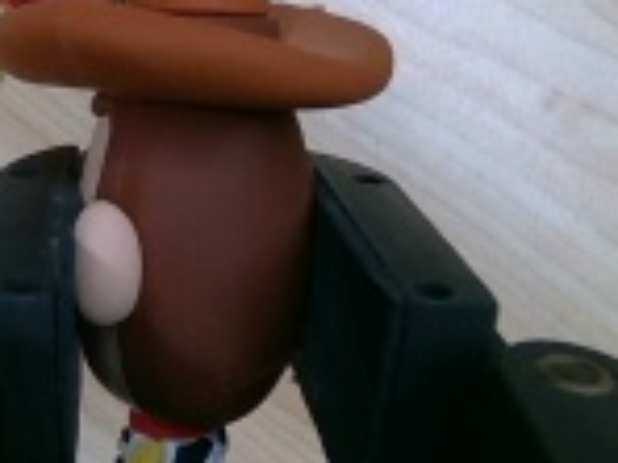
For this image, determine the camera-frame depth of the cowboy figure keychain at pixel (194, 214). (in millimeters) I'd estimate 90 millimeters.
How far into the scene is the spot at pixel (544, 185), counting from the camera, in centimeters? Depth: 27.5 centimeters.
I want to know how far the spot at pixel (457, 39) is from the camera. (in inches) The depth is 10.4 inches.
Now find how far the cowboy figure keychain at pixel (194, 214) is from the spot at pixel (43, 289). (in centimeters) Straight line: 2.0 centimeters.
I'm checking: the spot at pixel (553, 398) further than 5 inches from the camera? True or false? false
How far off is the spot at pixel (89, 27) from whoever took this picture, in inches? 3.2 inches.
